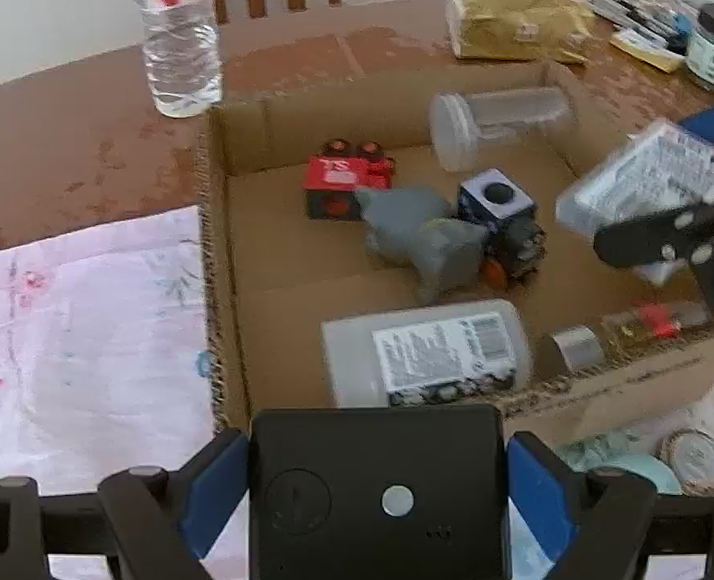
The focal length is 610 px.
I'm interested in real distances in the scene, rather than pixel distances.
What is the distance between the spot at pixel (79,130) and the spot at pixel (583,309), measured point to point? ~43.7 centimeters
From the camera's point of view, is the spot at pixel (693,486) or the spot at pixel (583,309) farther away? the spot at pixel (583,309)
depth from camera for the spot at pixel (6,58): ~108.6 centimeters
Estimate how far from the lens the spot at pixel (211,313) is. ~25.6 centimeters
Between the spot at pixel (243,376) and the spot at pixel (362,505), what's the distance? ~17.7 centimeters
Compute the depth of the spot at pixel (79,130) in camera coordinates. ~48.7 centimeters
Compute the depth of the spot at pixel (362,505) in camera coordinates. ~13.4 centimeters
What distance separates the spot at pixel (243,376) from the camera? ~30.1 centimeters
